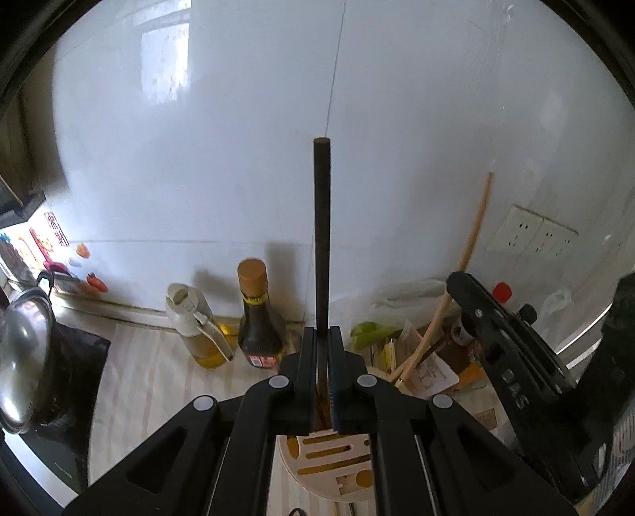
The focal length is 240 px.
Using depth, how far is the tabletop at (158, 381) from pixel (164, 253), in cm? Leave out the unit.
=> 26.3
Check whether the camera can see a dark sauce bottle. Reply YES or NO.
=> YES
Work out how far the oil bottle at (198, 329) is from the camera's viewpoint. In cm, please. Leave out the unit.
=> 31.0
